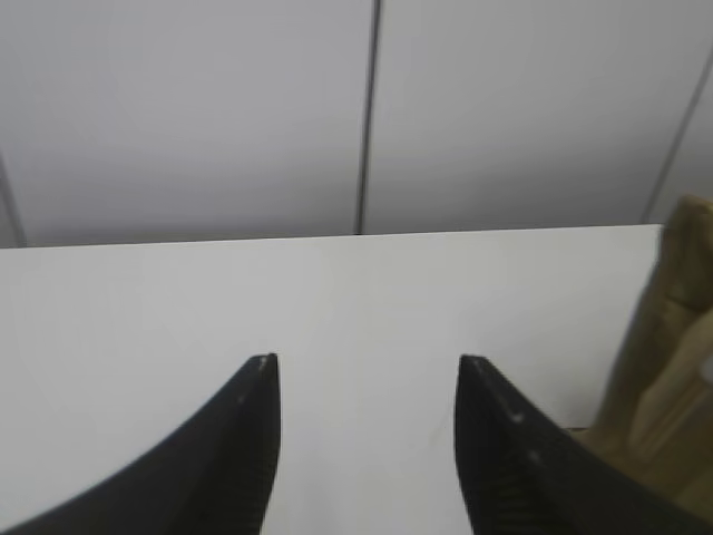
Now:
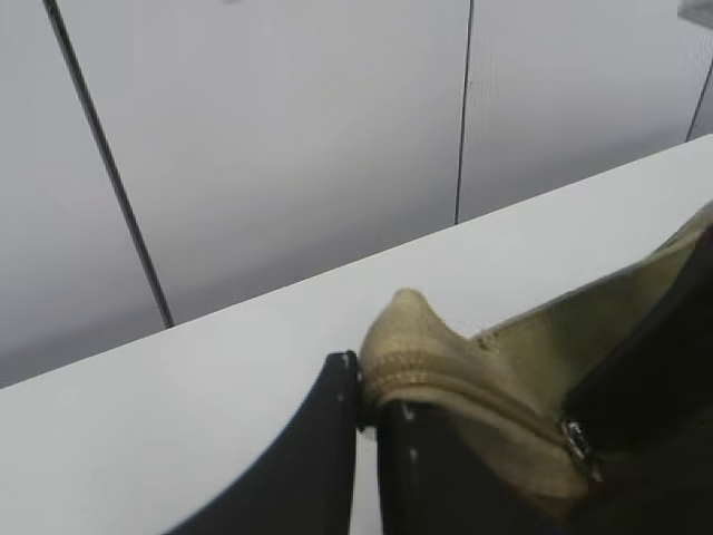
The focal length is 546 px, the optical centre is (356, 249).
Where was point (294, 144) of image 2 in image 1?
[509, 107]
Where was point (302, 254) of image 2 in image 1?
[479, 216]
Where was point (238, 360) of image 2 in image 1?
[421, 268]
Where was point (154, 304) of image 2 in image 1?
[347, 218]
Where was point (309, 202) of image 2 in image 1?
[502, 167]
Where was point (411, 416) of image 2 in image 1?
on the gripper
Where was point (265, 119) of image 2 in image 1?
[493, 77]
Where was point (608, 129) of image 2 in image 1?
out of view
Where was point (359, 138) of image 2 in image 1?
[568, 119]
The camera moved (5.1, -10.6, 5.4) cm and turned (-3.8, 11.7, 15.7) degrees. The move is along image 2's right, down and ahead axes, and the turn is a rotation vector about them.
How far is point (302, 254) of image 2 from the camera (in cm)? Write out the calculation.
Match in image 1: (479, 216)
Lens distortion: small
Without the rotation = (479, 216) rotated by (3.8, -11.7, -15.7) degrees = (349, 164)
Parallax in y = 164 - 254 = -90 px
Pixels from centre = 164 - 249 = -85 px
Depth = (focal length * move down - pixels from centre * move ahead) / parallax = (546 * (-10.6) - (-85) * 5.4) / (-90) = (-5787.6 - (-459)) / (-90) = -5328.6 / (-90) = 59.2 cm
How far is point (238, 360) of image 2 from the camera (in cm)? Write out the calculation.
Match in image 1: (421, 268)
Lens distortion: small
Without the rotation = (421, 268) rotated by (3.8, -11.7, -15.7) degrees = (308, 229)
Parallax in y = 229 - 360 = -131 px
Pixels from centre = 229 - 249 = -20 px
Depth = (focal length * move down - pixels from centre * move ahead) / parallax = (546 * (-10.6) - (-20) * 5.4) / (-131) = (-5787.6 - (-108)) / (-131) = -5679.6 / (-131) = 43.4 cm
